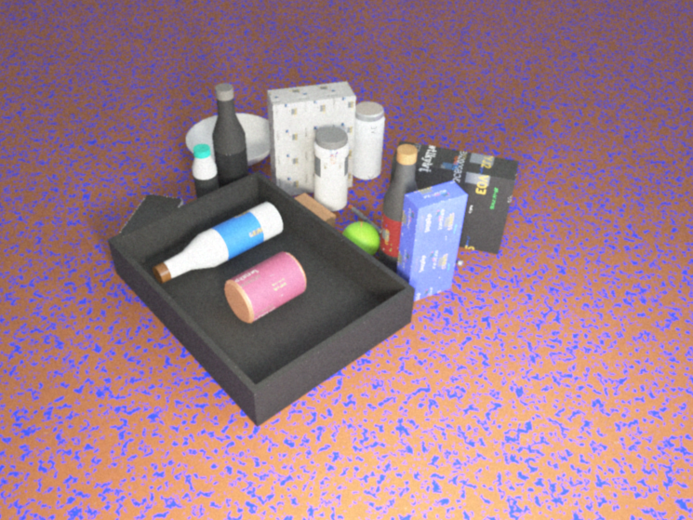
closer one? the point at (46,352) / the box @ (301,127) Answer: point at (46,352)
closer one? the jar @ (331,167) / the point at (526,514) Answer: point at (526,514)
closer one? the point at (171,300) / the point at (183,495) Answer: point at (183,495)
closer one? the point at (394,286) / the point at (288,223) Answer: point at (394,286)
Looking at this photo, what's the depth of the point at (222,236)? Answer in inches. Roughly is fine. Leave out the unit. Answer: 45
